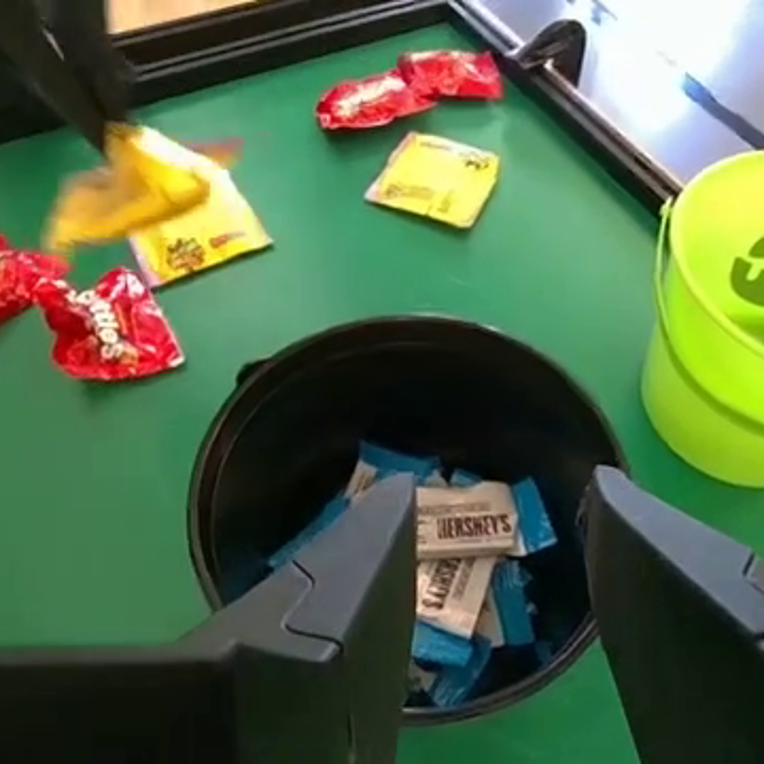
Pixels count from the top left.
Prompt: Along the horizontal axis of the image, is the red packet @ (117, 342) left or right of the black bucket @ (419, 383)?
Response: Left

Prompt: If the robot picked up the yellow packet @ (438, 179), would it need to carry it left or right to reach the red packet @ (117, 342)?
Response: Left

Prompt: Is the 20cm finger gap wide enough to fit the yellow packet @ (438, 179)? (Y/N)
Response: Y

Prompt: The yellow packet @ (438, 179) stays put; to reach it, must the black bucket @ (419, 383) move farther from the camera or closer to it?
Response: Farther

Prompt: In the image, does the red packet @ (117, 342) appear up or down from the yellow packet @ (438, 179)?
Response: Down

